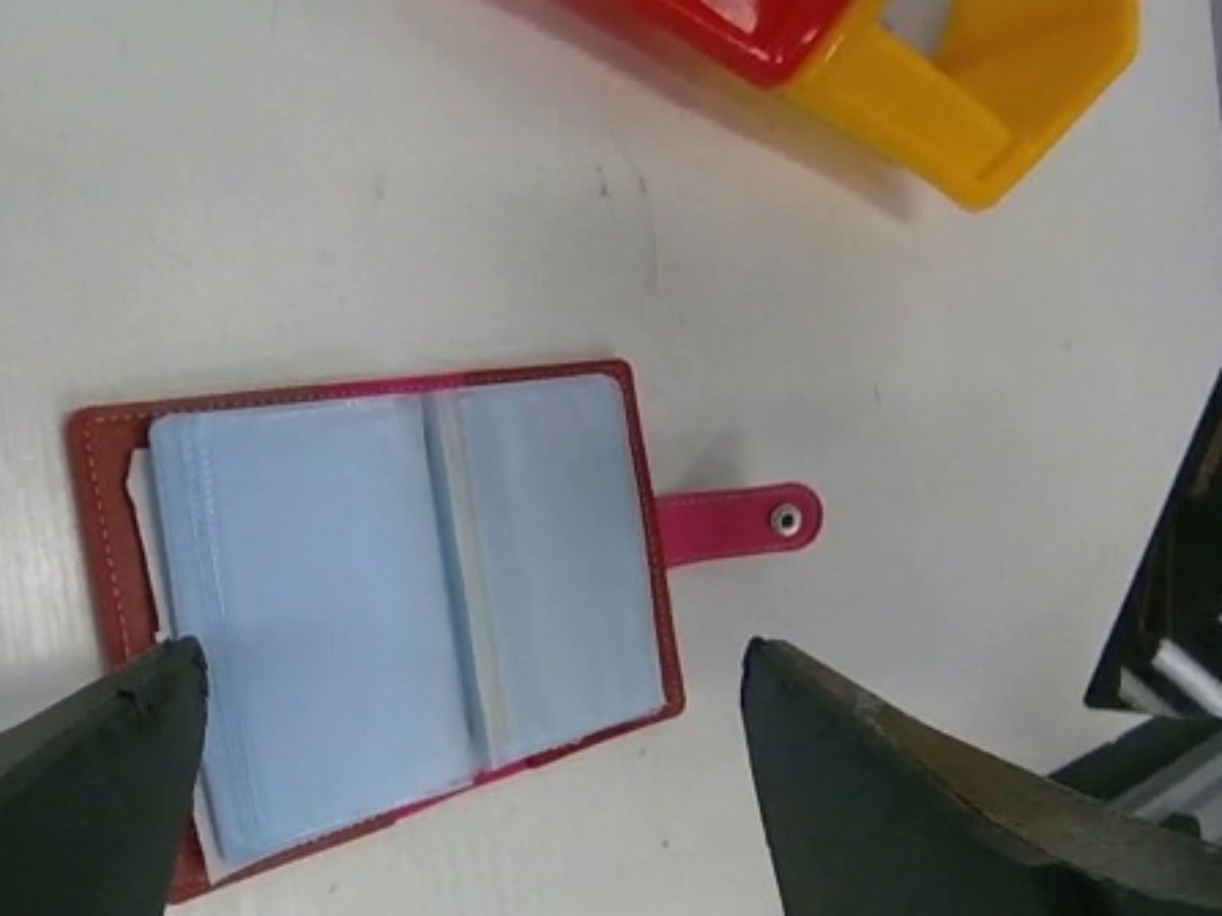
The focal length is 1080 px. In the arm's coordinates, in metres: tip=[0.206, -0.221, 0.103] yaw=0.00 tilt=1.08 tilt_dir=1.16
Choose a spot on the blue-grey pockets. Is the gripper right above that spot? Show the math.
Blue-grey pockets: pixel (299, 619)
Where the gripper would land: (197, 639)
Gap right in the image ~ 0.022 m
Gap up in the image ~ 0.004 m
Image right, in the arm's axes = (cos(yaw), sin(yaw)) = (cos(0.00), sin(0.00)) = (1.000, 0.000)
Image up, in the arm's axes = (-sin(yaw), cos(yaw)) = (0.000, 1.000)
Move = gap right * image right + gap up * image up = 0.022 * (1.000, 0.000) + 0.004 * (0.000, 1.000) = (0.022, 0.004) m
Goal = tip + move = (0.206, -0.221) + (0.022, 0.004) = (0.228, -0.217) m
Length of the move = sqrt(0.022**2 + 0.004**2) = 0.022 m
Lined up (within 0.02 m)? 0.022 >= 0.02, so no
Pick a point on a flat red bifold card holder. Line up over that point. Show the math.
Flat red bifold card holder: pixel (559, 591)
Where the gripper would land: (197, 639)
Gap right in the image ~ 0.097 m
Gap up in the image ~ 0.010 m
Image right, in the arm's axes = (cos(yaw), sin(yaw)) = (cos(0.00), sin(0.00)) = (1.000, 0.000)
Image up, in the arm's axes = (-sin(yaw), cos(yaw)) = (0.000, 1.000)
Move = gap right * image right + gap up * image up = 0.097 * (1.000, 0.000) + 0.010 * (0.000, 1.000) = (0.097, 0.010) m
Goal = tip + move = (0.206, -0.221) + (0.097, 0.010) = (0.303, -0.211) m
Length of the move = sqrt(0.097**2 + 0.010**2) = 0.098 m
Lined up before the move (within 0.02 m)? 0.098 >= 0.02, so no
